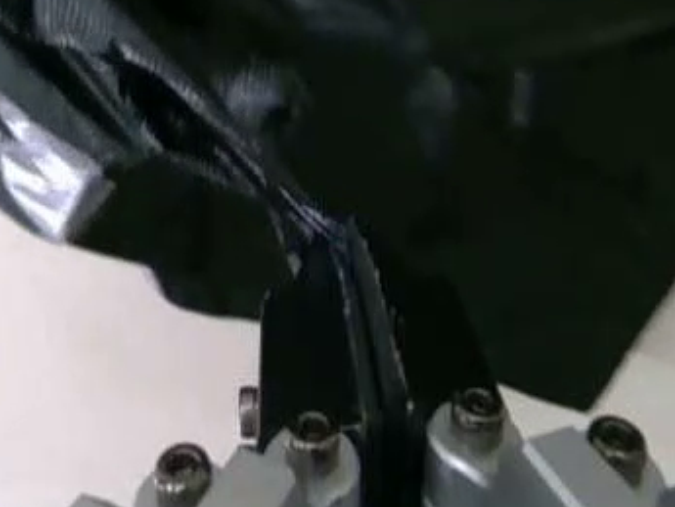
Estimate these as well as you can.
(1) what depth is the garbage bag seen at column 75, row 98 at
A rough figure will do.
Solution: The garbage bag seen at column 75, row 98 sits about 20 cm away.
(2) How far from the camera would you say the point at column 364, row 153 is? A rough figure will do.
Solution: 25 cm, roughly.
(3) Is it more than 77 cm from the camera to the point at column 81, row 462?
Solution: no
